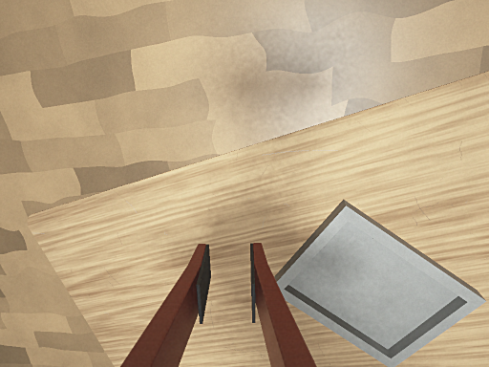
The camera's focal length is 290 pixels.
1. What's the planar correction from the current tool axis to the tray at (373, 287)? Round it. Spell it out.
ten centimetres to the right and five centimetres down
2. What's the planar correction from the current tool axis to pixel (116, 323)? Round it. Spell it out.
twelve centimetres to the left and twelve centimetres down
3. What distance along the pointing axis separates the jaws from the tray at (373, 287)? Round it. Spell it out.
four centimetres
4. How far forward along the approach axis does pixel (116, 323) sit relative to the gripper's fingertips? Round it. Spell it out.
eight centimetres
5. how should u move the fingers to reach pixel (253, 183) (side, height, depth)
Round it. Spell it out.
one centimetre to the right, three centimetres up and five centimetres forward
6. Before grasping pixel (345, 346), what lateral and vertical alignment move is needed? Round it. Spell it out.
nine centimetres to the right and eleven centimetres down
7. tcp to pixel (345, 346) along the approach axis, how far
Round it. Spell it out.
five centimetres
